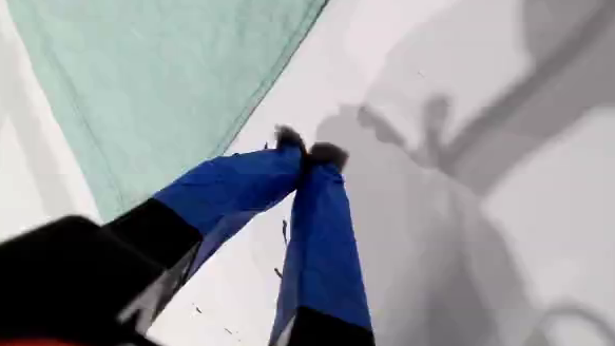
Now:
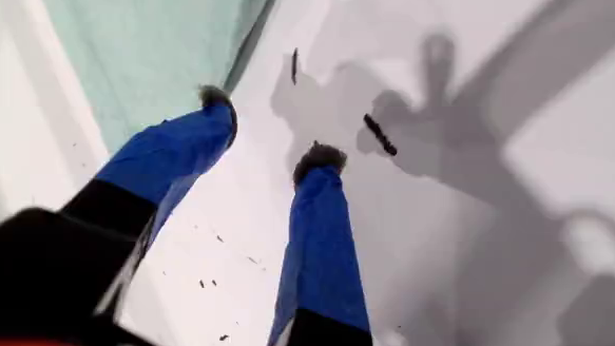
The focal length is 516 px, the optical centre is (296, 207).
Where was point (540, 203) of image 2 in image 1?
[475, 286]
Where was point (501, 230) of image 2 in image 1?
[445, 308]
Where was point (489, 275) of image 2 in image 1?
out of view
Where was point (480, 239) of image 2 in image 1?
[428, 316]
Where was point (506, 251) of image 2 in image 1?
[450, 327]
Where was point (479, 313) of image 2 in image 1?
out of view
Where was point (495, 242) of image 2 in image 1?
[440, 318]
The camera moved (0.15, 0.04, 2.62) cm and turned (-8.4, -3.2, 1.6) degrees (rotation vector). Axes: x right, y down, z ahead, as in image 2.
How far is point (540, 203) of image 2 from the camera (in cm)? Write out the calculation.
In image 1: (475, 286)
Lens distortion: small
With the camera's turn undone = (475, 286) rotated by (8.4, 3.2, -1.6) degrees = (507, 205)
Parallax in x = 507 - 540 = -33 px
Pixels from centre = 507 - 296 = 211 px
Depth = (focal length * move right - pixels from centre * move ahead) / parallax = (516 * 0.15 - 211 * 2.62) / (-33) = (77.4 - 552.82) / (-33) = -475.42 / (-33) = 14.4 cm
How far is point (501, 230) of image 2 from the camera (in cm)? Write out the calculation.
In image 1: (445, 308)
Lens distortion: small
With the camera's turn undone = (445, 308) rotated by (8.4, 3.2, -1.6) degrees = (476, 228)
Parallax in x = 476 - 501 = -25 px
Pixels from centre = 476 - 296 = 180 px
Depth = (focal length * move right - pixels from centre * move ahead) / parallax = (516 * 0.15 - 180 * 2.62) / (-25) = (77.4 - 471.6) / (-25) = -394.2 / (-25) = 15.8 cm
